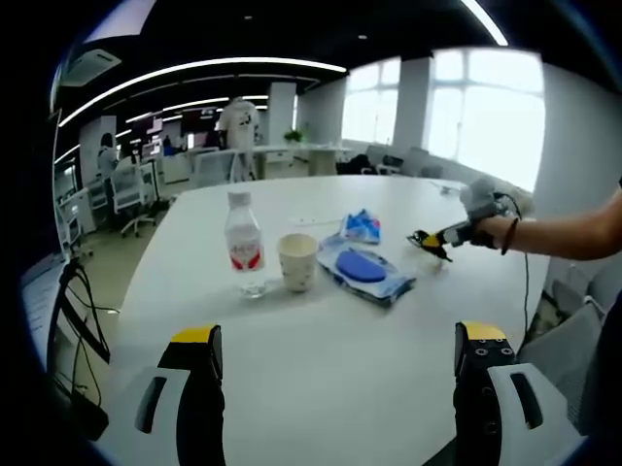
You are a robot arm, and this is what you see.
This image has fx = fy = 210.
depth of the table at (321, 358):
23.9cm.
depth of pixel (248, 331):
26.3cm.
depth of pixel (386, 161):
272.8cm.
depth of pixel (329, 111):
450.7cm.
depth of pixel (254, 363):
21.9cm.
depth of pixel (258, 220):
58.7cm.
